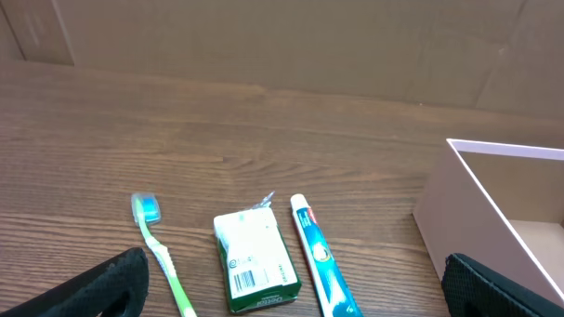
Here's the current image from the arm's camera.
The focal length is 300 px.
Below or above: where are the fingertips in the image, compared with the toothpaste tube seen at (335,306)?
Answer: above
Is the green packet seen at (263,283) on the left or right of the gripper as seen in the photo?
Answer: left
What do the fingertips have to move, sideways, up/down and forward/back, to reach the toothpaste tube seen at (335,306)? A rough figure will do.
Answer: 30 millimeters right, 139 millimeters down, 91 millimeters forward
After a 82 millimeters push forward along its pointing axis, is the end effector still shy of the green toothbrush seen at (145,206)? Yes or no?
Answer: yes
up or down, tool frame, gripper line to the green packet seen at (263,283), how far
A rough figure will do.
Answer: 115 millimeters down
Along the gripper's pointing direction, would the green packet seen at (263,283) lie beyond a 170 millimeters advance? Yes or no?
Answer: no
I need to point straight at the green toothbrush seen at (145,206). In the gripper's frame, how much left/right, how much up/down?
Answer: 153 millimeters left, 105 millimeters down
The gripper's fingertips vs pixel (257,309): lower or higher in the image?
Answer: higher
